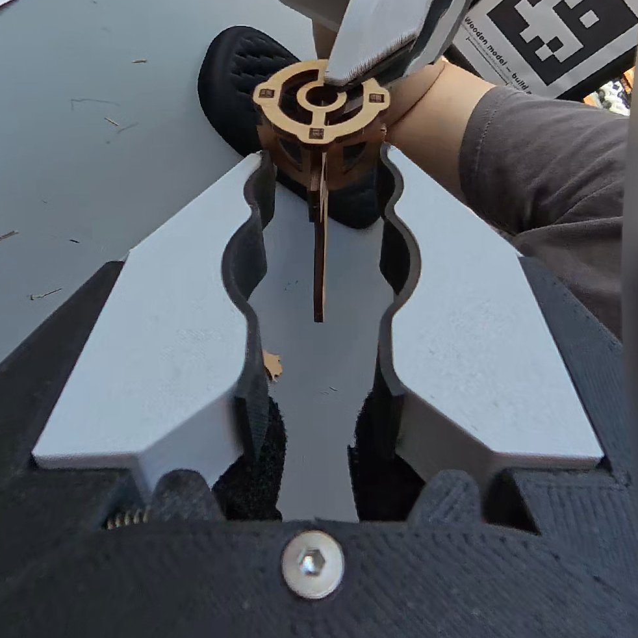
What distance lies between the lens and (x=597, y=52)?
2.291ft

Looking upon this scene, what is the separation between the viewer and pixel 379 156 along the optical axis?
0.404 feet

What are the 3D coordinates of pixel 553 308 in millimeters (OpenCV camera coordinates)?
(38, -3, 84)

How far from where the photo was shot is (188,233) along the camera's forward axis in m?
0.100

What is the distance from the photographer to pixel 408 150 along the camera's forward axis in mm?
435

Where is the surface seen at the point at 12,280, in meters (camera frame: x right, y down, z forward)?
(-0.128, -0.020, 0.224)

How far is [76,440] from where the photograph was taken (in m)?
0.071

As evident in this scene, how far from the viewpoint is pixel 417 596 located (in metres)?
0.055

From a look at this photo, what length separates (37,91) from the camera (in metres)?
0.251

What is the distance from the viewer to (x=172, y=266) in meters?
0.094

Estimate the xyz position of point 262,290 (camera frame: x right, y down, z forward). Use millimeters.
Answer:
(-34, -23, 324)

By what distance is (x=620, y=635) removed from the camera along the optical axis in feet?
0.173
